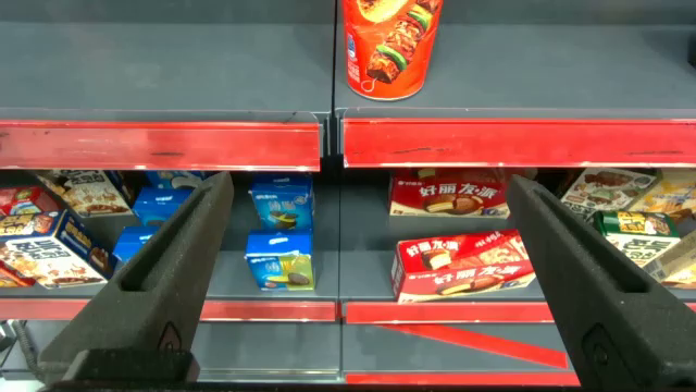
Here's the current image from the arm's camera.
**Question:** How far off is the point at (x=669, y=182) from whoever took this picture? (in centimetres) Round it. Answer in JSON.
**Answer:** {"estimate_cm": 56}

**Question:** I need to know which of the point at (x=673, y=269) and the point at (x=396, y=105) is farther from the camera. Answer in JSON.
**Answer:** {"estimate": "point at (x=673, y=269)"}

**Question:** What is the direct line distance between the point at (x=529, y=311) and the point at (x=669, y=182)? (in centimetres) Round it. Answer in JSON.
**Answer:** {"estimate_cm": 31}

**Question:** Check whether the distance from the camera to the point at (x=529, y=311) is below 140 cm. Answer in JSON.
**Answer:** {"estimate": true}

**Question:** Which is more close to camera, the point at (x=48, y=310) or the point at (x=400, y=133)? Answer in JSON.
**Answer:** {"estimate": "point at (x=400, y=133)"}

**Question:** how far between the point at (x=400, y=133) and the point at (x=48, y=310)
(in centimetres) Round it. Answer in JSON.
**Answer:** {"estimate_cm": 67}

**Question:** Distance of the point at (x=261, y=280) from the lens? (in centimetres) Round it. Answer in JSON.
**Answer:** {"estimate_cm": 55}

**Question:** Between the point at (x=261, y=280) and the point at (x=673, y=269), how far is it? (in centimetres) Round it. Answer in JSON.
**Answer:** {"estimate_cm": 64}

